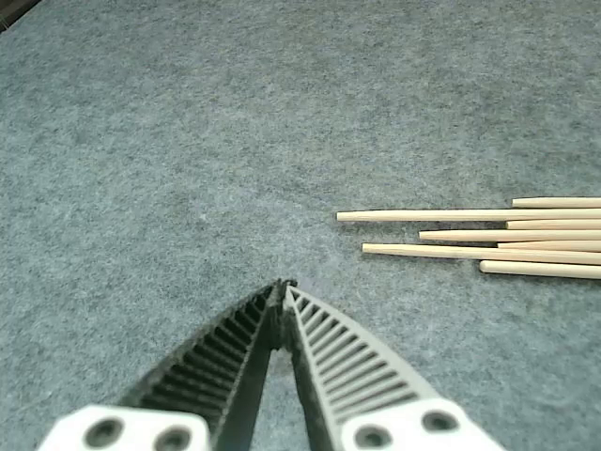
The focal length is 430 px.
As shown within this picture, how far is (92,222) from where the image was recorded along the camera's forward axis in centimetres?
23.8

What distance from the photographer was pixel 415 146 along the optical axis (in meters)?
0.245

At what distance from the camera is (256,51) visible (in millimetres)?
305

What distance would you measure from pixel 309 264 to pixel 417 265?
0.052 meters

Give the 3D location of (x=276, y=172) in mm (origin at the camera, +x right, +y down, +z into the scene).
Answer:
(-9, -27, 244)

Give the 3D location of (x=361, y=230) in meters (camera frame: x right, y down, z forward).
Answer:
(0.036, 0.005, 0.219)

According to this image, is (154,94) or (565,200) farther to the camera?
(154,94)

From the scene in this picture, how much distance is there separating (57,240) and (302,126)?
6.03 inches

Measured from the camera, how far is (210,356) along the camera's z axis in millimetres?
98

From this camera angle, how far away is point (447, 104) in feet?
0.853

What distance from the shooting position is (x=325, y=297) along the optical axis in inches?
7.89

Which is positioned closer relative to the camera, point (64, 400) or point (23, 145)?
point (64, 400)

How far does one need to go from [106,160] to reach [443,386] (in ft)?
0.732

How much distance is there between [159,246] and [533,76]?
0.247m

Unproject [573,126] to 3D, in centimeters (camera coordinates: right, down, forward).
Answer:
(16.0, -5.3, 24.3)

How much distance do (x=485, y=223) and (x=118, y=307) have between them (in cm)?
18.6

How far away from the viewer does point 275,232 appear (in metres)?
0.223

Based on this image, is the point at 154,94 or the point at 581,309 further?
the point at 154,94

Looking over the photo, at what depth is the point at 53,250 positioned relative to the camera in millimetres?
230

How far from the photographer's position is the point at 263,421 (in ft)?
0.581

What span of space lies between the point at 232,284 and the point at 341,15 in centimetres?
22.2
